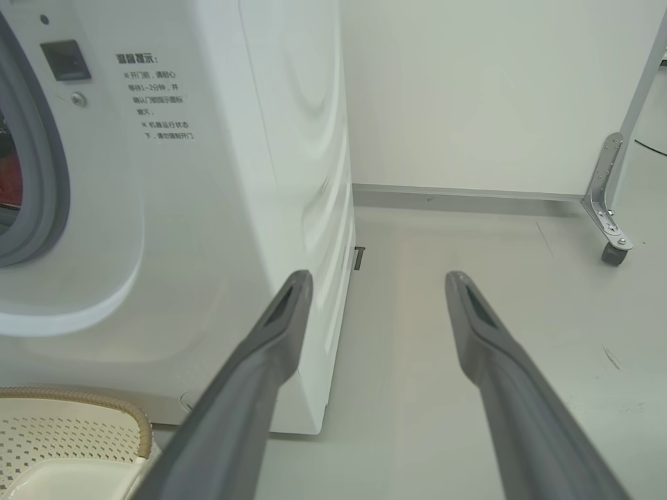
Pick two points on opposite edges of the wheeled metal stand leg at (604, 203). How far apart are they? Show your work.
Actual size: about 23.8 cm
Edges: (600, 151), (610, 263)
Apparent size = sqrt((610 - 600)^2 + (263 - 151)^2) = 112 px
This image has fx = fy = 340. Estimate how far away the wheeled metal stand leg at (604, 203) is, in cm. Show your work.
Depth = focal length * actual size / apparent size = 340 * 23.8 / 112 = 72.2 cm
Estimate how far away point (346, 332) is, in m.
0.58
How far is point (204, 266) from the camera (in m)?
0.25
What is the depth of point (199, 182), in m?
0.20
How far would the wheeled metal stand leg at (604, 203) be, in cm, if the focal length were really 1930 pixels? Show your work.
Depth = focal length * actual size / apparent size = 1930 * 23.8 / 112 = 410.1 cm
